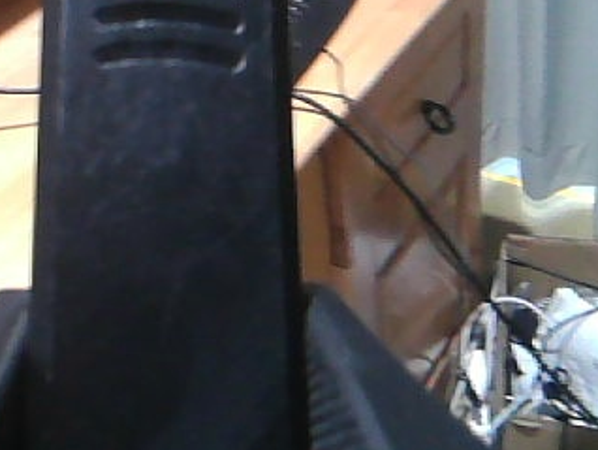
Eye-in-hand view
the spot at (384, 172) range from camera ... 104.0 centimeters
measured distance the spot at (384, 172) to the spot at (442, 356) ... 49.8 centimeters
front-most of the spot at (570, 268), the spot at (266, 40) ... the spot at (266, 40)
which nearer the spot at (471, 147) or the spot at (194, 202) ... the spot at (194, 202)
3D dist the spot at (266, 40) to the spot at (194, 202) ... 2.1 centimeters
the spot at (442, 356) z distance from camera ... 145.5 centimeters
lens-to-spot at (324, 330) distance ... 10.4 centimeters
